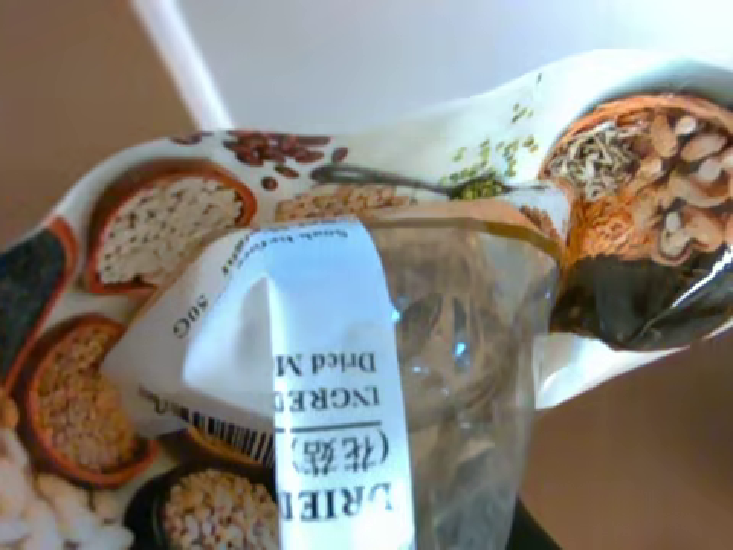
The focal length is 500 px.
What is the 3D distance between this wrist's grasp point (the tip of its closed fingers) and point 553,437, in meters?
0.324

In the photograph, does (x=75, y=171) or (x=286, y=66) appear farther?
(x=286, y=66)

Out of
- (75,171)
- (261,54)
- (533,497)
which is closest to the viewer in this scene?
(533,497)

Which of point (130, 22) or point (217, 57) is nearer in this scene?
point (130, 22)

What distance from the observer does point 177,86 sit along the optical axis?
49.6cm

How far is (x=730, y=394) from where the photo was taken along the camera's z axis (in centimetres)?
36.8

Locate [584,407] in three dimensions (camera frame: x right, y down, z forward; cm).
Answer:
(17.3, 10.5, 38.2)

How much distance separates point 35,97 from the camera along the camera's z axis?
0.362 meters

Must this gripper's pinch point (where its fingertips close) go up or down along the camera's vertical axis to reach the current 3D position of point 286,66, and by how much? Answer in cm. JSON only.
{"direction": "up", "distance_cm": 23.0}

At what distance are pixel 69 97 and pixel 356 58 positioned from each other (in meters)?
0.230

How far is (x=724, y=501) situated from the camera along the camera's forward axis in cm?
32.8

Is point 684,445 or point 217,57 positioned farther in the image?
point 217,57

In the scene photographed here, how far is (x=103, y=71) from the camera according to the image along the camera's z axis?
412 mm

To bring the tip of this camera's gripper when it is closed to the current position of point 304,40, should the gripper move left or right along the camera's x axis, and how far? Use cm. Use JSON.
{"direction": "left", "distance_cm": 6.0}

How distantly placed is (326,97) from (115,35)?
18.2cm

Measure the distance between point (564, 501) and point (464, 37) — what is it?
0.368 m

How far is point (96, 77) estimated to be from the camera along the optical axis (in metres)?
0.408

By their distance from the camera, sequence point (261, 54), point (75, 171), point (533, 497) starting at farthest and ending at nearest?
point (261, 54)
point (75, 171)
point (533, 497)

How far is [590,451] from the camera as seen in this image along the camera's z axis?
1.189 ft

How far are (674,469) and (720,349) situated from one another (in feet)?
0.379

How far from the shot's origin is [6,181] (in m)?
0.349

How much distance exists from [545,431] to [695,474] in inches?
4.22

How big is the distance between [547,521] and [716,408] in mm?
162

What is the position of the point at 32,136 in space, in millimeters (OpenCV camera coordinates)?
(-234, -97, 363)

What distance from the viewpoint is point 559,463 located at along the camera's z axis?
0.361 metres

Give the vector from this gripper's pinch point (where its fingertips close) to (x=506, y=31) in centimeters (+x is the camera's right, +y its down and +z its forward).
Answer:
(10.7, -22.9, 29.4)

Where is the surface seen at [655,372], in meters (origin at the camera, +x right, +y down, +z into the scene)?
(0.237, 0.079, 0.388)
